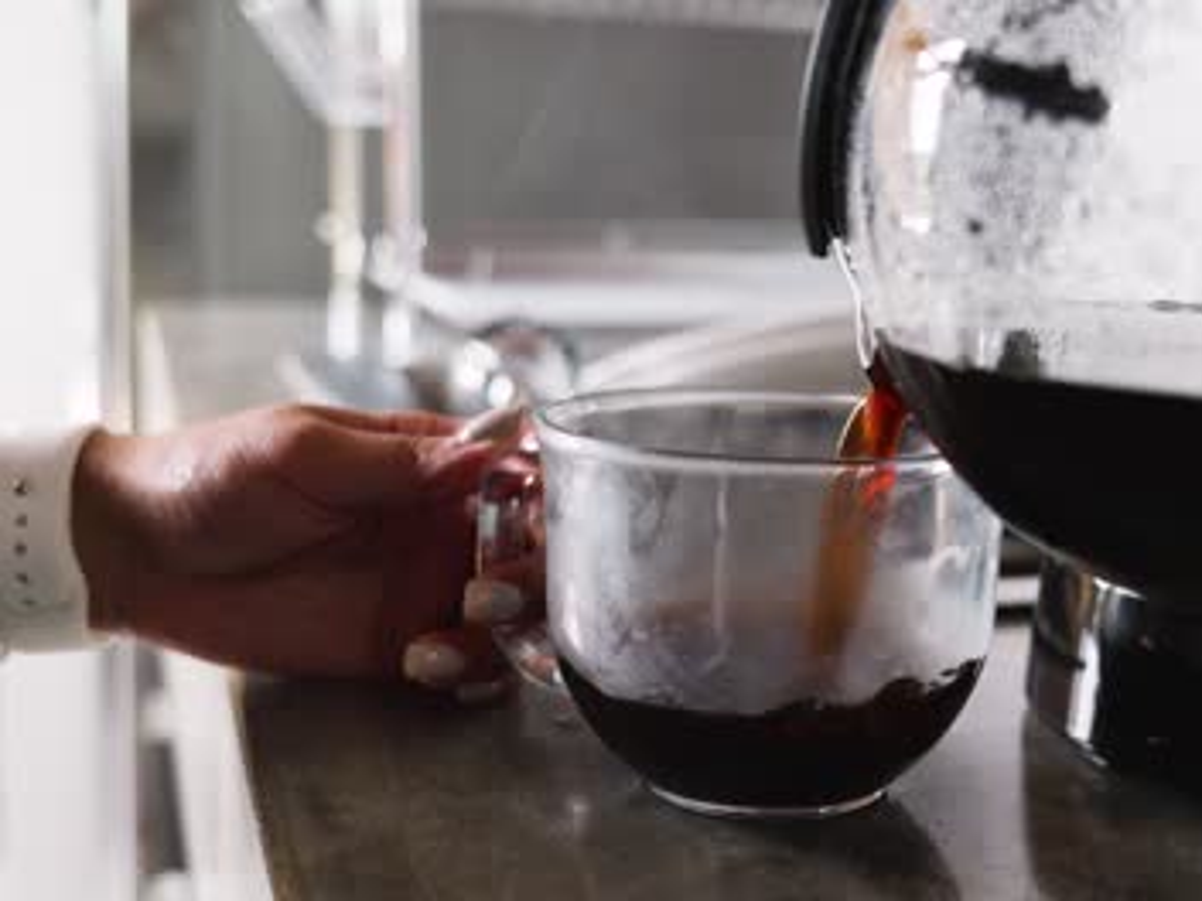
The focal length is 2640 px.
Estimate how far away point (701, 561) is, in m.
0.530
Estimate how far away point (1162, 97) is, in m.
0.484
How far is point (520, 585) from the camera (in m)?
0.583
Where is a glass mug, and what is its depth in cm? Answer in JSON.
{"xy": [739, 595], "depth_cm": 53.0}
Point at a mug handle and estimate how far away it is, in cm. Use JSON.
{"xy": [517, 554], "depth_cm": 58.4}
